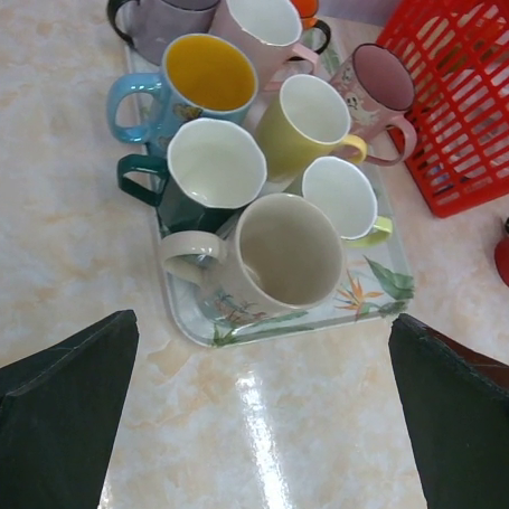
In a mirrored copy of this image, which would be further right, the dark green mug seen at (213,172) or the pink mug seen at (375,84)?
the dark green mug
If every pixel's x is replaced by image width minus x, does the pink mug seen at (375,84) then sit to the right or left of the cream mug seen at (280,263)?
left
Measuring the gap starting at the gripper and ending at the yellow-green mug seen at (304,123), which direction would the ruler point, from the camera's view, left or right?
right
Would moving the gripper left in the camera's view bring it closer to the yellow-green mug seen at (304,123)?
no
